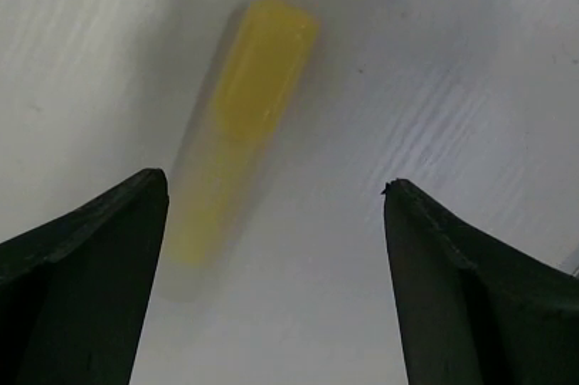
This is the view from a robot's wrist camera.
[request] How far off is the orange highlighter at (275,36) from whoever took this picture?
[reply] 7 inches
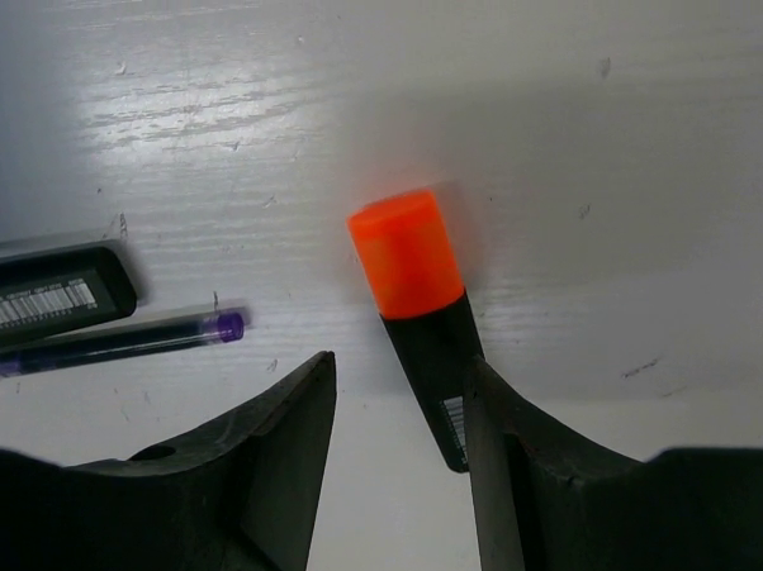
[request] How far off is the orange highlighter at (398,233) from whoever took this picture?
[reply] 5 inches
